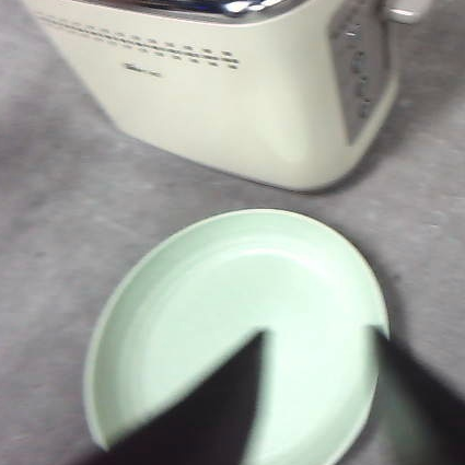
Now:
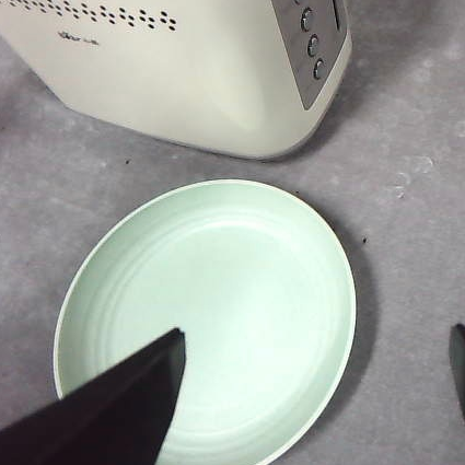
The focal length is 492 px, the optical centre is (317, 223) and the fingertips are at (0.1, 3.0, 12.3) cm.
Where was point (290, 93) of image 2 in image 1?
[335, 130]
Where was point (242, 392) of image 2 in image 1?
[267, 421]
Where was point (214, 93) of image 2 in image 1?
[264, 127]
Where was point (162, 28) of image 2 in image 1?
[224, 67]
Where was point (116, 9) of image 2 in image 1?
[183, 46]
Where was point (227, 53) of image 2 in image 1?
[281, 91]
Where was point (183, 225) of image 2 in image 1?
[221, 251]
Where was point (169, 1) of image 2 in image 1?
[234, 43]
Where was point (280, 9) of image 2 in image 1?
[335, 53]
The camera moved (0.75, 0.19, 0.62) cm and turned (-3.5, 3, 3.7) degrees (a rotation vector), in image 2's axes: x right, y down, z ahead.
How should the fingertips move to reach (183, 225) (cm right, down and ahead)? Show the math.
In image 1: (221, 251)
Lens distortion: small
Without the rotation = (221, 251) rotated by (3.5, -3, -3.7) degrees = (195, 228)
Parallax in x = 195 − 183 = 12 px
Pixels from centre = 195 − 317 = -122 px
Depth = (focal length × move right − pixels from centre × move ahead) ÷ parallax = (492 × 0.75 − (-122) × 0.62) ÷ 12 = (369 − (-75.64)) ÷ 12 = 444.64 ÷ 12 = 37.1 cm
Right of the camera = (x − centre x) × depth ÷ focal length = (183 − 317) × 37.1 ÷ 492 = -10.1 cm
Down from the camera = (y − centre y) × depth ÷ focal length = (225 − 223) × 37.1 ÷ 492 = 0.2 cm
From the fingertips = (right, down, depth) − fingertips = (-10.1, 0.2, 37.1) − (0.1, 3.0, 12.3) = (-10.2, -2.8, 24.8) cm
Between the fingers? no
